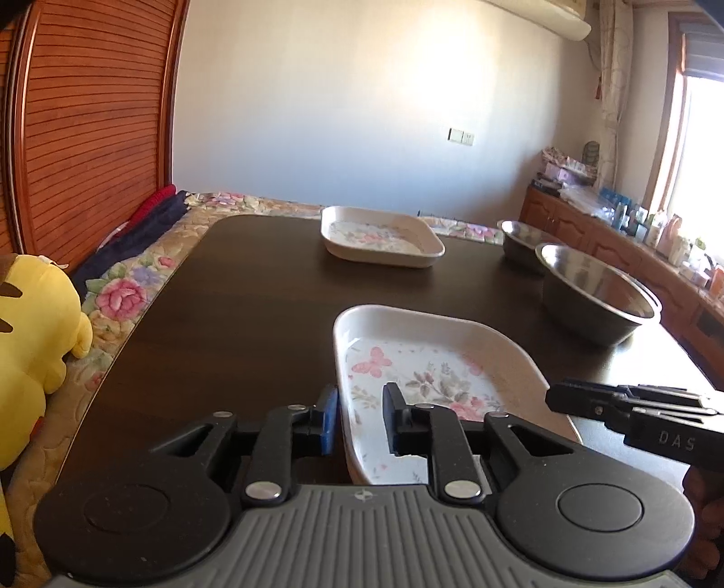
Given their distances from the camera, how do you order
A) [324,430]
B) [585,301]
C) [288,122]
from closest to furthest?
[324,430] < [585,301] < [288,122]

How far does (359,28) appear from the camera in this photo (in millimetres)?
1486

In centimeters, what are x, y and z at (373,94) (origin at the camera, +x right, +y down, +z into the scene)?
(4.9, -133.9, 173.8)

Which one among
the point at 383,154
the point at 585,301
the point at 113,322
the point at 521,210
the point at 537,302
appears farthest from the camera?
the point at 521,210

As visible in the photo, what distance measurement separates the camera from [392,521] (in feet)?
0.169

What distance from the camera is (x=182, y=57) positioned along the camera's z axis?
4.653 feet

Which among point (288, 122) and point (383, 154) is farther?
point (383, 154)

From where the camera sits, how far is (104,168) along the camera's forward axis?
2.119 feet

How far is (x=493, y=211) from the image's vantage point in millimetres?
2207

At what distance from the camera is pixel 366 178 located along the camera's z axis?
6.684ft

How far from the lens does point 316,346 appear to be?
24.5cm

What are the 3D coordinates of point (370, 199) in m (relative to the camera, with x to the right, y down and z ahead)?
(0.034, -0.749, 2.112)

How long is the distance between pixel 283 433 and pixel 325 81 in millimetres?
2151

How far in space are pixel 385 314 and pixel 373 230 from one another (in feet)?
0.875

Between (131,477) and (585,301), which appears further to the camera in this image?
(585,301)

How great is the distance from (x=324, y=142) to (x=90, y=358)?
184.2 centimetres

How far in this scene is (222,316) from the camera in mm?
256

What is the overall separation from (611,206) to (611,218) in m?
0.129

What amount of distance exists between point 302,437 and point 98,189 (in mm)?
968

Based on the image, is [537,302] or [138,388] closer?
[138,388]

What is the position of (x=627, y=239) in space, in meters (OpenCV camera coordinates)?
(1.300, -0.373, 1.266)

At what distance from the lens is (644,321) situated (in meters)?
0.252

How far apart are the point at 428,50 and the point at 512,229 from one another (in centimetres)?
187.2
